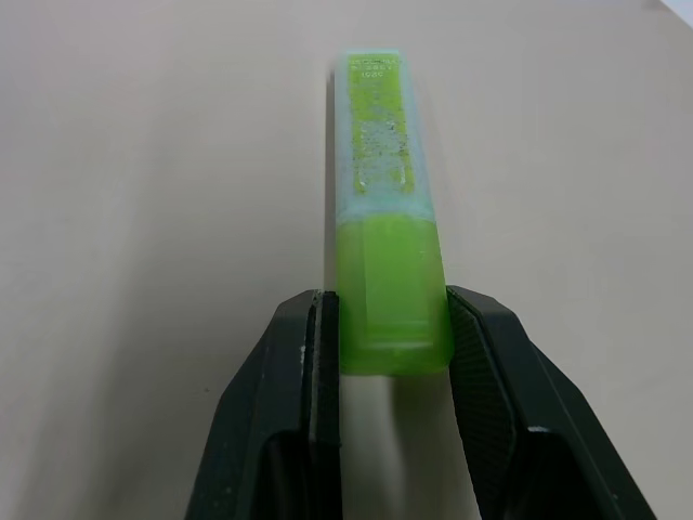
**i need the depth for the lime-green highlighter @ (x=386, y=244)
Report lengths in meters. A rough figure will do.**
About 0.09 meters.

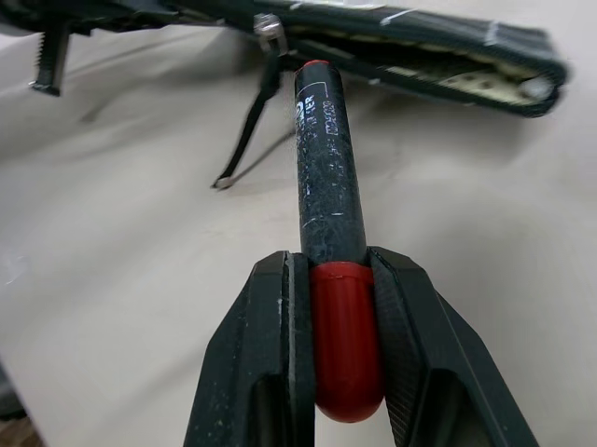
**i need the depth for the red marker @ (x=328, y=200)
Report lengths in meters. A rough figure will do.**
About 0.10 meters.

